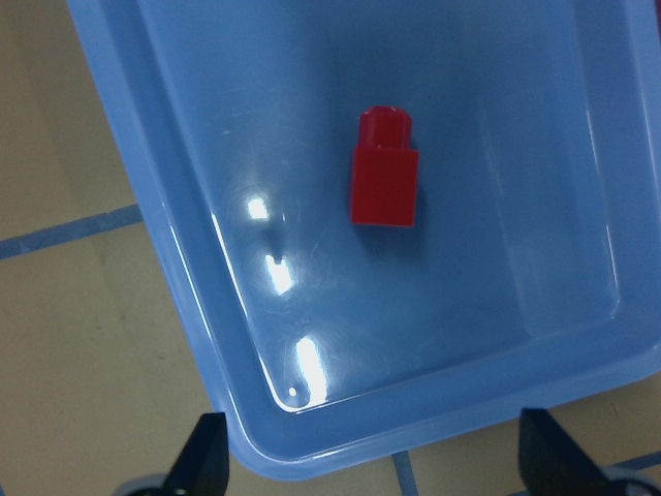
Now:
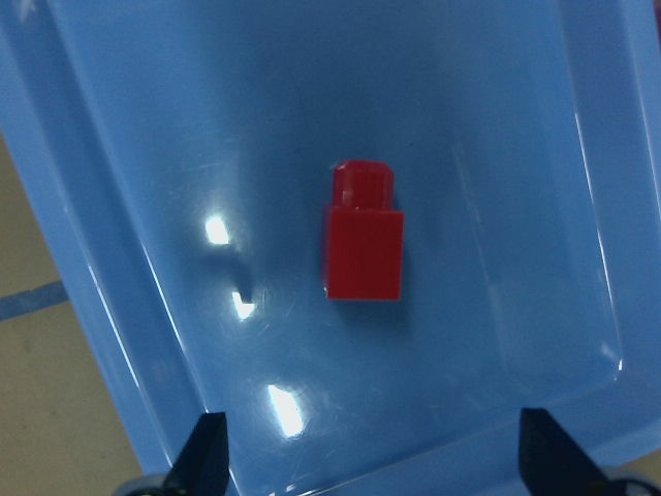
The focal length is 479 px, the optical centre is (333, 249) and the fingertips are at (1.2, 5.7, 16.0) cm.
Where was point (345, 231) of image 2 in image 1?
[368, 165]
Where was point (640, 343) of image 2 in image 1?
[636, 286]
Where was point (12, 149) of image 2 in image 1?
[102, 92]
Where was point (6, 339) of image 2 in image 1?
[86, 252]
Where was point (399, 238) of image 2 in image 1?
[414, 172]
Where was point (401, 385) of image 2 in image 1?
[416, 309]
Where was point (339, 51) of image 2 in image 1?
[370, 14]
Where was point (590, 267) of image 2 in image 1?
[592, 214]
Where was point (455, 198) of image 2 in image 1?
[470, 145]
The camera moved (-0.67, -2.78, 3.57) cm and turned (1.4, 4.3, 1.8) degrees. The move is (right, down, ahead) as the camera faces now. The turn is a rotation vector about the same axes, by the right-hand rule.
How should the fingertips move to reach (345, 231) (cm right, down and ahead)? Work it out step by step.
Same point in image 1: (368, 165)
Lens distortion: small
With the camera's turn undone = (368, 165) rotated by (-1.4, -4.3, -1.8) degrees = (329, 177)
Parallax in y = 177 - 231 = -54 px
Pixels from centre = 177 - 249 = -72 px
Depth = (focal length * move down - pixels from centre * move ahead) / parallax = (479 * (-2.78) - (-72) * 3.57) / (-54) = (-1331.62 - (-257.04)) / (-54) = -1074.58 / (-54) = 19.9 cm
Right of the camera = (x - centre x) * depth / focal length = (345 - 333) * 19.9 / 479 = 0.5 cm
Down from the camera = (y - centre y) * depth / focal length = (231 - 249) * 19.9 / 479 = -0.7 cm
From the fingertips = (right, down, depth) - fingertips = (0.5, -0.7, 19.9) - (1.2, 5.7, 16.0) = (-0.7, -6.4, 3.9) cm
Would the fingertips close on that exact spot? no
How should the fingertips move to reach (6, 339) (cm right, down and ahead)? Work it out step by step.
Same point in image 1: (86, 252)
Lens distortion: small
With the camera's turn undone = (86, 252) rotated by (-1.4, -4.3, -1.8) degrees = (39, 273)
Parallax in y = 273 - 339 = -66 px
Pixels from centre = 273 - 249 = 24 px
Depth = (focal length * move down - pixels from centre * move ahead) / parallax = (479 * (-2.78) - 24 * 3.57) / (-66) = (-1331.62 - 85.68) / (-66) = -1417.3 / (-66) = 21.5 cm
Right of the camera = (x - centre x) * depth / focal length = (6 - 333) * 21.5 / 479 = -14.7 cm
Down from the camera = (y - centre y) * depth / focal length = (339 - 249) * 21.5 / 479 = 4.0 cm
From the fingertips = (right, down, depth) - fingertips = (-14.7, 4.0, 21.5) - (1.2, 5.7, 16.0) = (-15.9, -1.7, 5.5) cm
Would the fingertips close on that exact spot? no
